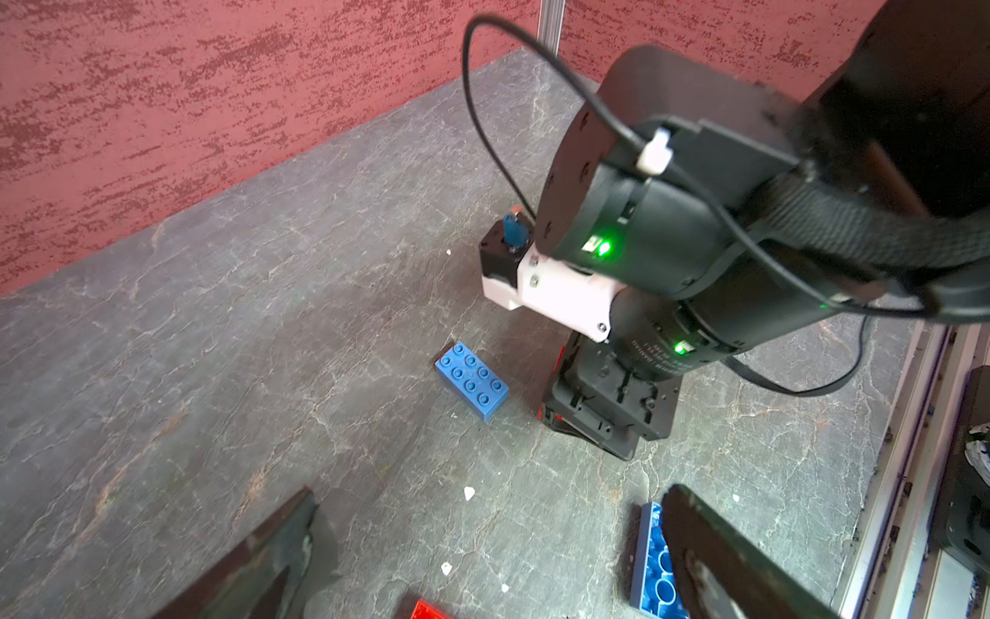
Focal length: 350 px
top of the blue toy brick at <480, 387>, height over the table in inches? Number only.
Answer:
0.9
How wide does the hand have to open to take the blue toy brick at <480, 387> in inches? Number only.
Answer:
1.3
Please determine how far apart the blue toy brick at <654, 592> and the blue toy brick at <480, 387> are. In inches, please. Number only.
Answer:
7.0
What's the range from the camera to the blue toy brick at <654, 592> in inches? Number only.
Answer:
9.1
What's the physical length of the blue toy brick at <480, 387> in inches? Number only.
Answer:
2.5
